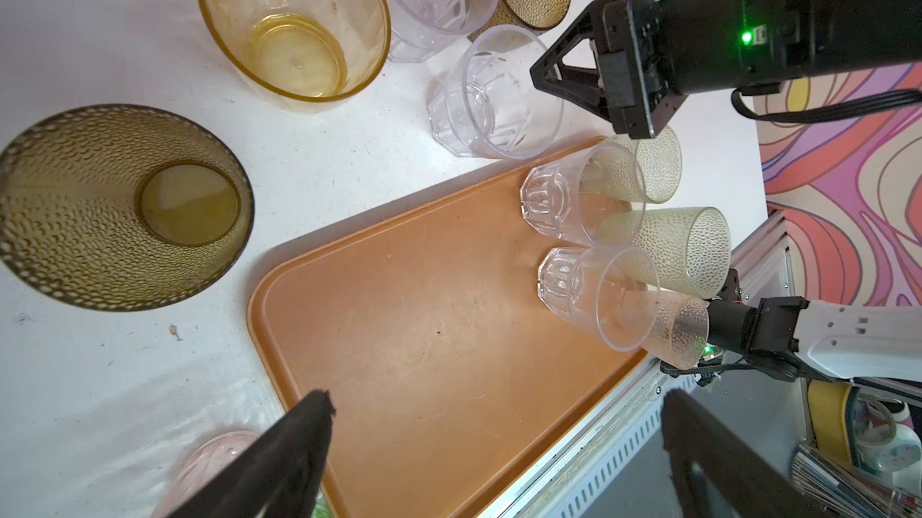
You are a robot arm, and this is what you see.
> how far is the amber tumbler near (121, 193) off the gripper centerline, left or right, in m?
left by 0.203 m
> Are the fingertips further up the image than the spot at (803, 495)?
yes
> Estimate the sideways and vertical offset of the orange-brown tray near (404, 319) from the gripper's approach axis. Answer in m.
left by 0.073 m; down by 0.116 m
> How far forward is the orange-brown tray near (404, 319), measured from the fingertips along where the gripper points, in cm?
16.2 cm
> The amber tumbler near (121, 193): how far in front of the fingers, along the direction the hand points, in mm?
118 mm
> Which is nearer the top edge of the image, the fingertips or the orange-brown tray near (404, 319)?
the orange-brown tray near (404, 319)
